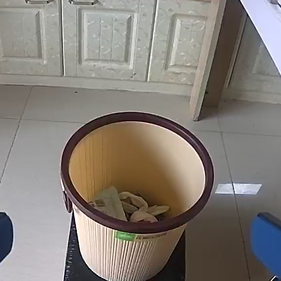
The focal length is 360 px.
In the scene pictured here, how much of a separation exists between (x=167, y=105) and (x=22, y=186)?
27.71 inches

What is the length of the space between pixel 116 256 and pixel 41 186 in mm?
632

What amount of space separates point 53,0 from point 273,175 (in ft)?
3.48

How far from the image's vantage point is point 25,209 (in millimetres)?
1098

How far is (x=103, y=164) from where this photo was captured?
724 mm

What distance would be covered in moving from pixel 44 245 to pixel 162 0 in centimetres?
94.4

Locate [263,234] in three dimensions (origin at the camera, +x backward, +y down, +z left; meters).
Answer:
(-0.135, 0.037, -0.049)

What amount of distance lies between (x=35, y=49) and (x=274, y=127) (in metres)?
1.07

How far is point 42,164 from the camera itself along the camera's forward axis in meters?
1.24

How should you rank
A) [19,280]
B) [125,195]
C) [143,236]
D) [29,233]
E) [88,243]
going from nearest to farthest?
[143,236], [88,243], [125,195], [19,280], [29,233]

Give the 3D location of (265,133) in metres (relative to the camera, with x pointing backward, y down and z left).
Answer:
(-1.463, -0.029, -0.528)

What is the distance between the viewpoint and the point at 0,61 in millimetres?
1448

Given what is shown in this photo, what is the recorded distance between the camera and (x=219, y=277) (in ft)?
3.27

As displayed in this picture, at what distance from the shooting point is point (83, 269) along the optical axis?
0.72 m

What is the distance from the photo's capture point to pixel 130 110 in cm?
149.2

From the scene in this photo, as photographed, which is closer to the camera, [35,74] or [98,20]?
[98,20]

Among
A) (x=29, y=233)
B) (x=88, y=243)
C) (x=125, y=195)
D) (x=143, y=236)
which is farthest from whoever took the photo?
(x=29, y=233)

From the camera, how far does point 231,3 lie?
1147 millimetres

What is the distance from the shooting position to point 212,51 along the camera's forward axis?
1247mm

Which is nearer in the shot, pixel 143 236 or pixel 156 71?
pixel 143 236

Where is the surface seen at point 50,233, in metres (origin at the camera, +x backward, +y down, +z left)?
(-1.049, 0.285, 0.274)

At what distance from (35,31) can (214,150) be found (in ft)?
2.77

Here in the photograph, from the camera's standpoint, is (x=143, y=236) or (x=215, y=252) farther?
(x=215, y=252)
